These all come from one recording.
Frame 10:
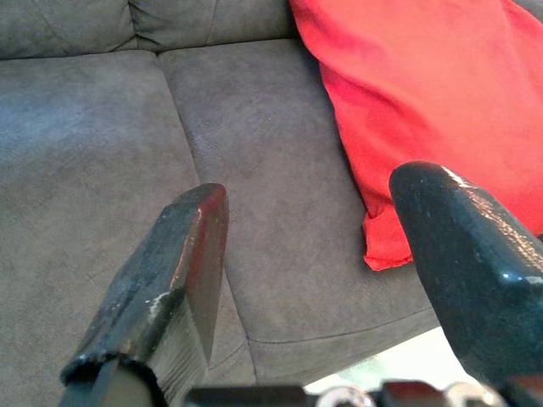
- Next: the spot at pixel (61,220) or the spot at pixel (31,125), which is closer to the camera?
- the spot at pixel (61,220)
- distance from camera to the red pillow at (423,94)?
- 38.8cm
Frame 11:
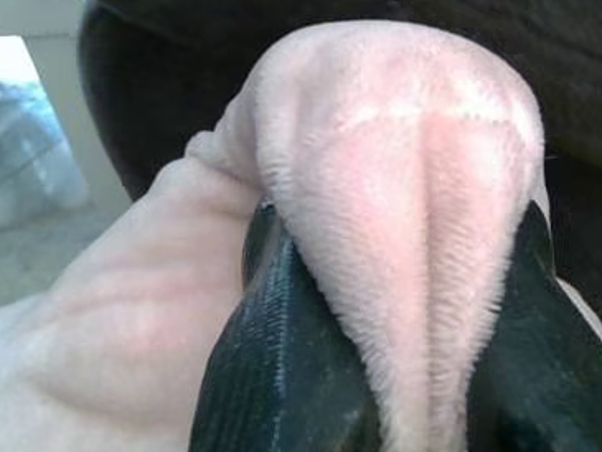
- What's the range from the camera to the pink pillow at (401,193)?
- 6.1cm
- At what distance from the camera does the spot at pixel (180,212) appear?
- 12.6cm
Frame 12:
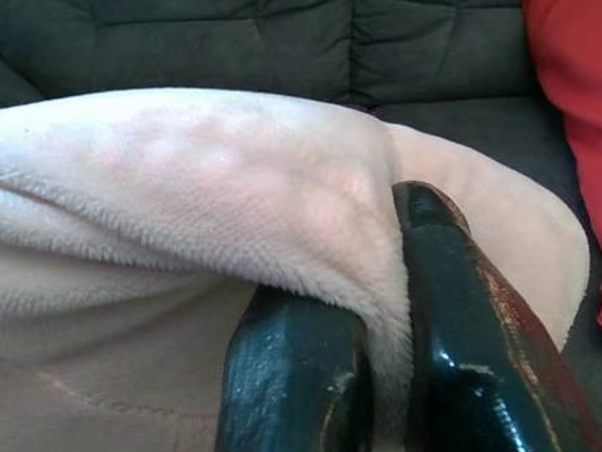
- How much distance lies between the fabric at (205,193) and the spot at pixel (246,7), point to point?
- 76.8cm
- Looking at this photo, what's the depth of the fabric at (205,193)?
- 6.6cm
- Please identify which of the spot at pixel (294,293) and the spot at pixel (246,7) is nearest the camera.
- the spot at pixel (294,293)
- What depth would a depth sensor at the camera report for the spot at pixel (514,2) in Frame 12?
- 77.0cm
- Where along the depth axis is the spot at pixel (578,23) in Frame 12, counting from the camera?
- 66.6cm
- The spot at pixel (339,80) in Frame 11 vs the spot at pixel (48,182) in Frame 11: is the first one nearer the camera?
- yes
